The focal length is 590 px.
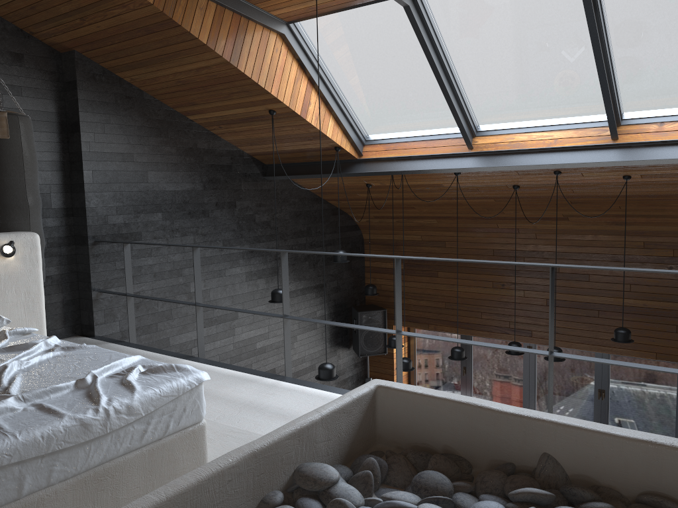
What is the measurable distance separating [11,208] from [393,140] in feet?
12.2

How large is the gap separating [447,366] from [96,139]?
6068mm

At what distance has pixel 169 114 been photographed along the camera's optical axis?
6104 mm

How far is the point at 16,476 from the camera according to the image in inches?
67.8

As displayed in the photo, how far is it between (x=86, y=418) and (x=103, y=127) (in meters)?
4.23

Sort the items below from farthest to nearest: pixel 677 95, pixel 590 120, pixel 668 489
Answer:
pixel 590 120, pixel 677 95, pixel 668 489

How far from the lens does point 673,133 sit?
4772 mm

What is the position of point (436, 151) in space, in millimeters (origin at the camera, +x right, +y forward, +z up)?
(998, 5997, 1039)

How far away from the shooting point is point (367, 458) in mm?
2037

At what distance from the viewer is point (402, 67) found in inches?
216

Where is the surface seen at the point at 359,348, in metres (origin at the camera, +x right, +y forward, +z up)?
(0.31, 8.59, -1.40)

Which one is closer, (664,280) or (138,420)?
(138,420)

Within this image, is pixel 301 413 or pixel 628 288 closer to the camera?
pixel 301 413

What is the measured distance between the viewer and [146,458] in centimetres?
209

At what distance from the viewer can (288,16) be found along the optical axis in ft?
17.3

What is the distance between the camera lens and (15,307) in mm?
3615

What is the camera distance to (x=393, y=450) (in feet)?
7.28

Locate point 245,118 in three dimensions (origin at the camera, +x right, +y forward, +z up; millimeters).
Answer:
(-959, 6011, 1381)

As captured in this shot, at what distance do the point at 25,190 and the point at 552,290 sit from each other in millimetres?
3691

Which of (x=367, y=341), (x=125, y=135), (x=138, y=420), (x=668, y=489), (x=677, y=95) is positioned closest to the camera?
(x=668, y=489)

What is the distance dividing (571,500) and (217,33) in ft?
14.1

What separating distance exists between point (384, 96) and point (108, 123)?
106 inches

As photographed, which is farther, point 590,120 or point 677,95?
point 590,120
